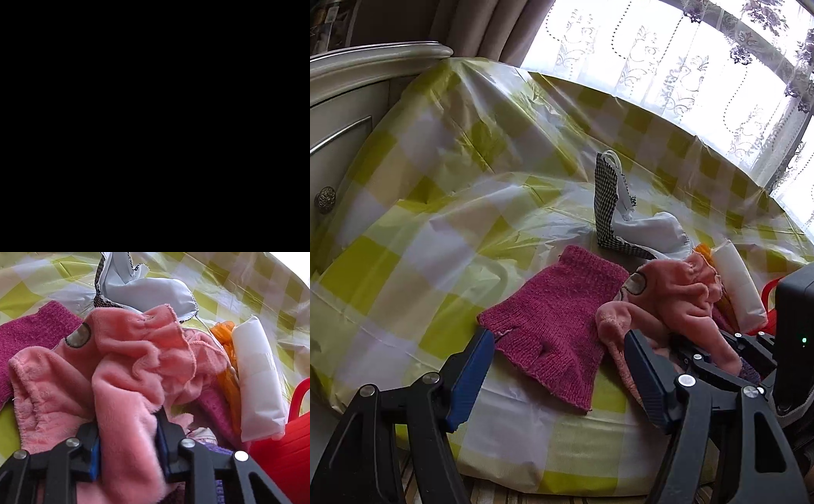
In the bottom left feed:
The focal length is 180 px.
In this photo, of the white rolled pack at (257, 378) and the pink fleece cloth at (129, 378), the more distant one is the white rolled pack.
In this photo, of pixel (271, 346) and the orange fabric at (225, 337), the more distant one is pixel (271, 346).
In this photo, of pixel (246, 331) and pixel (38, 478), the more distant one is pixel (246, 331).
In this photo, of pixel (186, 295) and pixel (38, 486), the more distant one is pixel (186, 295).
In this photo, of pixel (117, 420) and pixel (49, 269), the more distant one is pixel (49, 269).
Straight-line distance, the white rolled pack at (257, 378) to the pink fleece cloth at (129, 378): 114 millimeters.
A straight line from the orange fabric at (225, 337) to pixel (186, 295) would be 68 millimeters long.
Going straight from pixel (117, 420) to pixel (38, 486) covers 52 millimeters.
